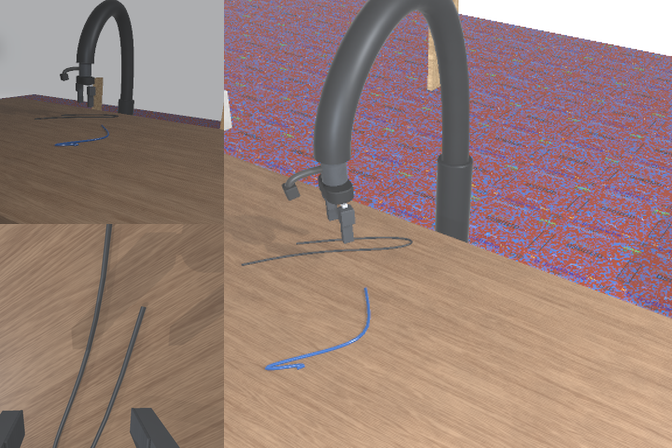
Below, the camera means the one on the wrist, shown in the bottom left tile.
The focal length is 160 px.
[request] Find the distance between the spot at (135,375) and the camera. [centimetres]
[reply] 17.2
[request] Is the spot at (45,406) less than 10 cm out from the lens?
[reply] No
[request] How far away from the viewer does the spot at (89,225) sit? [centimetres]
[reply] 12.6
[request] Give me the range from the camera to the spot at (120,257). [centimetres]
[reply] 13.9
[request] how about the spot at (79,287), is it farther than 6 cm from the camera
[reply] Yes
